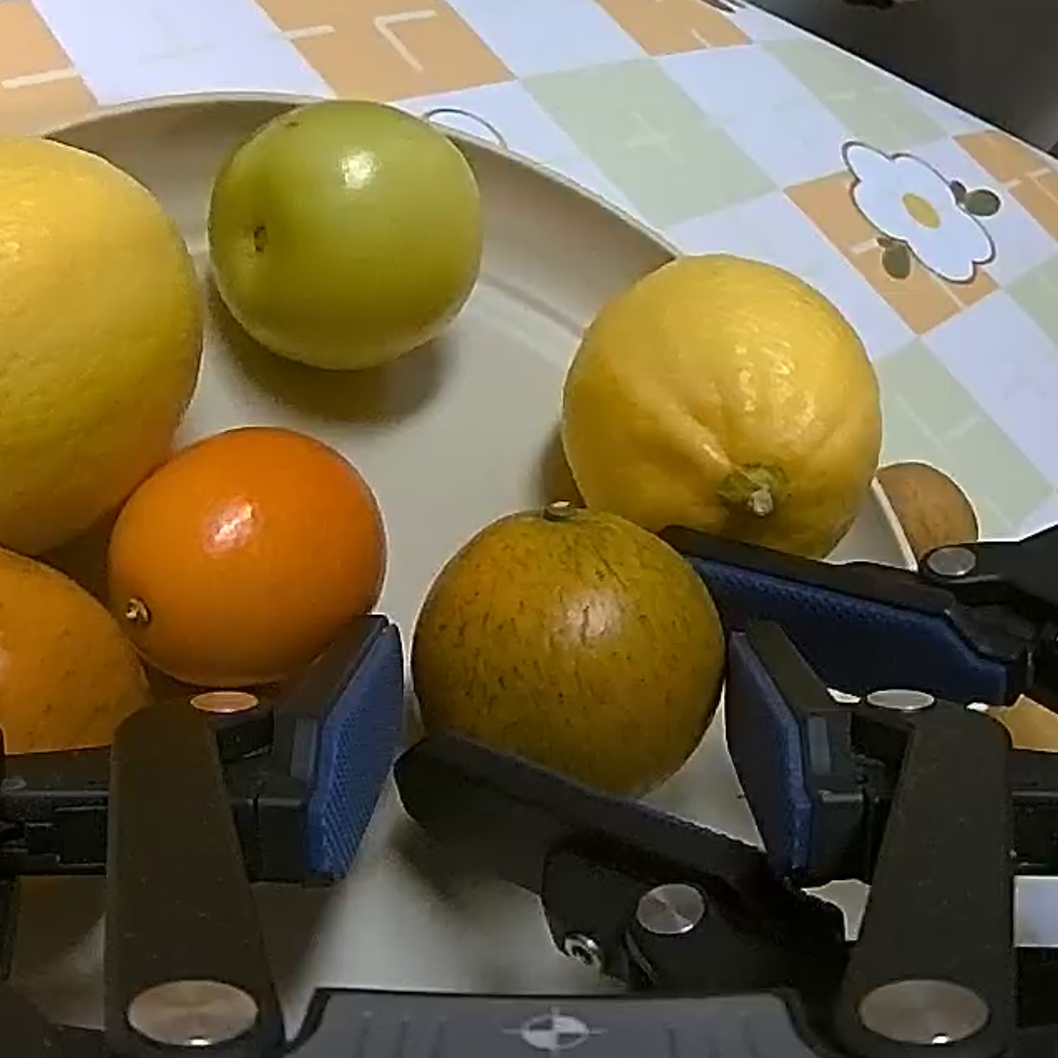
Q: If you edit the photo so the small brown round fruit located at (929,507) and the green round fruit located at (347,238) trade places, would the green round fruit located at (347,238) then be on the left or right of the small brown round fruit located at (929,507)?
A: right
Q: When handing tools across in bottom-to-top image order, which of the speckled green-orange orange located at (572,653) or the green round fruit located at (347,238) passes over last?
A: the green round fruit
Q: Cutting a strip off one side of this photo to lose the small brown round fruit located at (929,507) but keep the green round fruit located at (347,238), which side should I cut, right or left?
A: right
